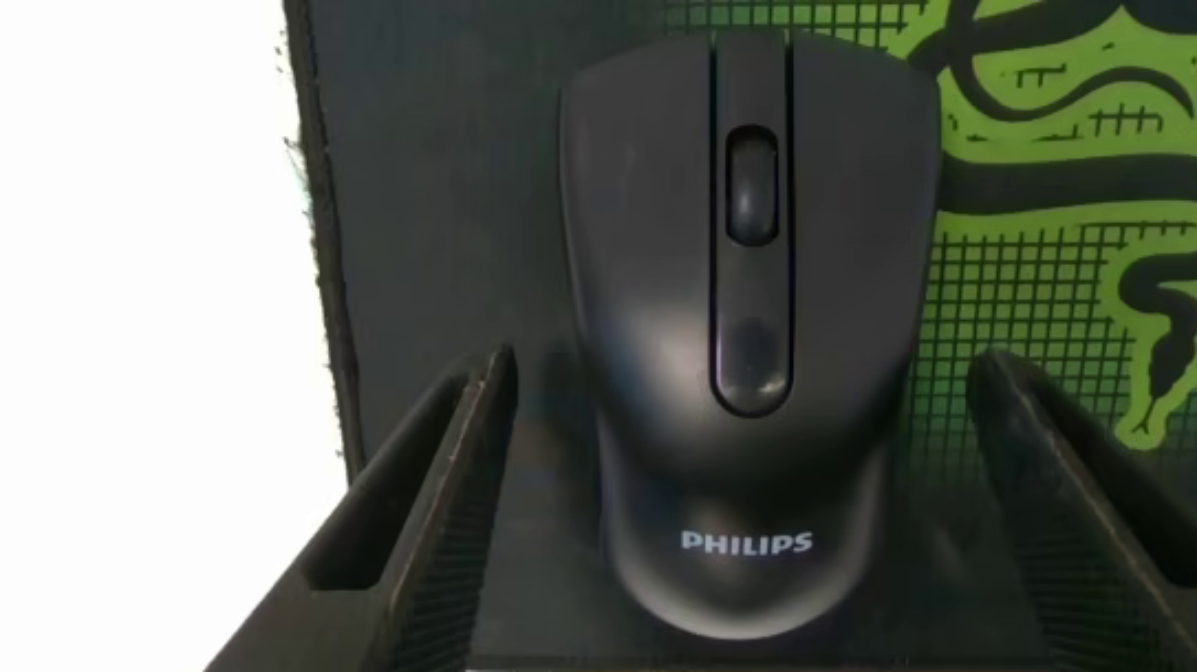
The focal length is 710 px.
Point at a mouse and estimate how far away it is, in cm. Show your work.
Location: (752, 135)
Edge pixels: (576, 336), (918, 336)
Apparent span = 918 − 576 = 342 px
Real span ≈ 5.0 cm
Distance = focal length × real span / apparent span = 710 × 5.0 / 342 = 10.4 cm
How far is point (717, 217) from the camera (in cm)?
9.8
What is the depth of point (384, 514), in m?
0.085
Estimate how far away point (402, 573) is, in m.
0.075
